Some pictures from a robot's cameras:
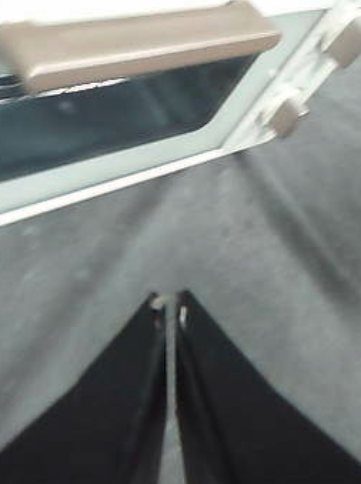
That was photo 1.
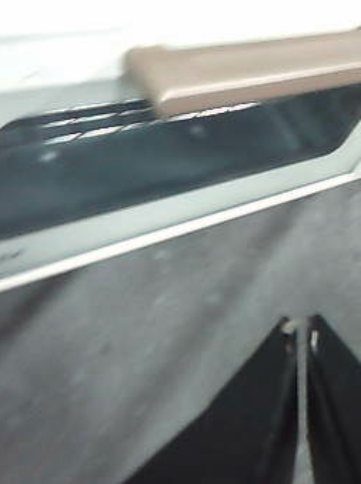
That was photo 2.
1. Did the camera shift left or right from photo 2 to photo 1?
Right
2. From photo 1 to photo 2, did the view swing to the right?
No
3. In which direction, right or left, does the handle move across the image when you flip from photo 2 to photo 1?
Left
